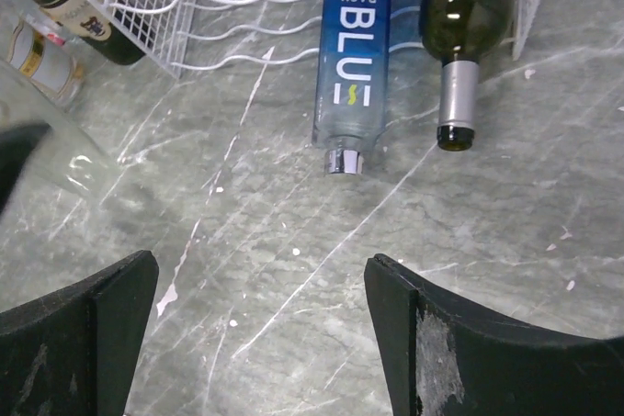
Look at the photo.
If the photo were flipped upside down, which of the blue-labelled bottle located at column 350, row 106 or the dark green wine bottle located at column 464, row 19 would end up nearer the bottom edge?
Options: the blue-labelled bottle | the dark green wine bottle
the dark green wine bottle
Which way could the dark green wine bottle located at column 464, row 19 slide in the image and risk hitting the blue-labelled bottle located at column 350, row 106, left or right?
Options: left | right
left
